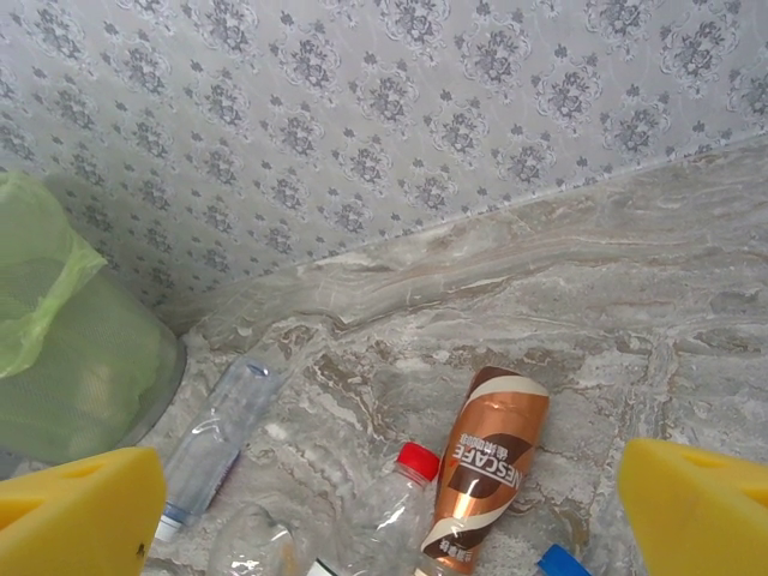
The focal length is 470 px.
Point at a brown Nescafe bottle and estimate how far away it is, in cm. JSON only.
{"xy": [497, 426], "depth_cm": 32.0}
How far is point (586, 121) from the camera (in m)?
0.49
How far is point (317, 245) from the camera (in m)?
0.67
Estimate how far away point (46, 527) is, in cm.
6.4
